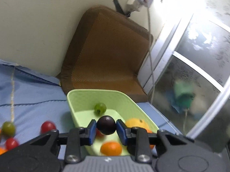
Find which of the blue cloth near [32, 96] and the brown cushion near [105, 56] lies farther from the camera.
the brown cushion
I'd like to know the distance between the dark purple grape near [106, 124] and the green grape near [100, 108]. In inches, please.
~5.3 inches
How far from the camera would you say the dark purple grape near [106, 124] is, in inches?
~5.7 inches
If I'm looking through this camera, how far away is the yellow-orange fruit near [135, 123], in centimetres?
~22.6 centimetres
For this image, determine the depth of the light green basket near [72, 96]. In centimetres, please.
~24.7 centimetres
